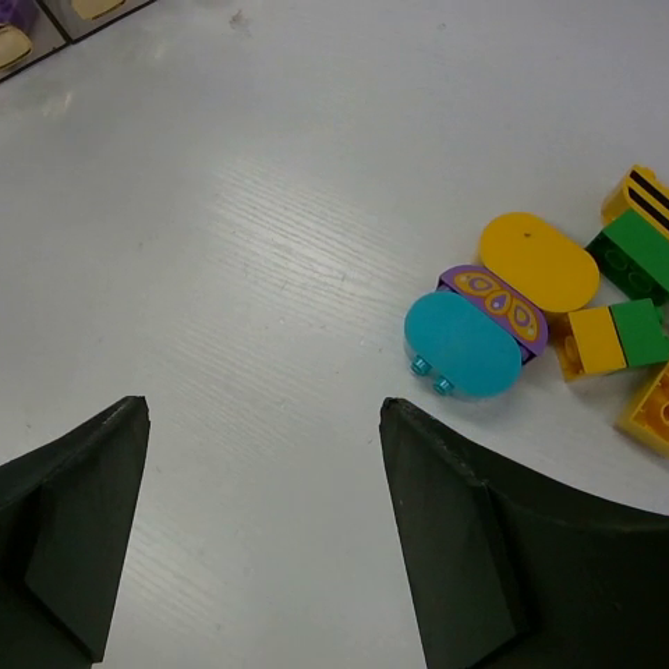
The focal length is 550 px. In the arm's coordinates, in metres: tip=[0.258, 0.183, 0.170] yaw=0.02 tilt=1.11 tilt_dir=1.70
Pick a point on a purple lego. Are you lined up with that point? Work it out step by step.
Purple lego: at (521, 319)
Going straight down, the gripper lands at: (329, 439)
Gap right in the image ≈ 0.101 m
Gap up in the image ≈ 0.055 m
Image right, in the arm's axes = (cos(yaw), sin(yaw)) = (cos(0.02), sin(0.02)) = (1.000, 0.020)
Image up, in the arm's axes = (-sin(yaw), cos(yaw)) = (-0.020, 1.000)
Move = gap right · image right + gap up · image up = 0.101 · (1.000, 0.020) + 0.055 · (-0.020, 1.000) = (0.100, 0.057) m
Target = tip + move = (0.258, 0.183) + (0.100, 0.057) = (0.358, 0.240) m
Distance to move = √(0.100² + 0.057²) = 0.115 m
Lined up (within 0.02 m)? 0.115 ≥ 0.02, so no
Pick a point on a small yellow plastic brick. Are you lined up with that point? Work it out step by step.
Small yellow plastic brick: at (583, 335)
Going straight down, the gripper lands at: (329, 439)
Gap right in the image ≈ 0.128 m
Gap up in the image ≈ 0.046 m
Image right, in the arm's axes = (cos(yaw), sin(yaw)) = (cos(0.02), sin(0.02)) = (1.000, 0.020)
Image up, in the arm's axes = (-sin(yaw), cos(yaw)) = (-0.020, 1.000)
Move = gap right · image right + gap up · image up = 0.128 · (1.000, 0.020) + 0.046 · (-0.020, 1.000) = (0.127, 0.049) m
Target = tip + move = (0.258, 0.183) + (0.127, 0.049) = (0.385, 0.232) m
Distance to move = √(0.127² + 0.049²) = 0.136 m
Lined up (within 0.02 m)? 0.136 ≥ 0.02, so no
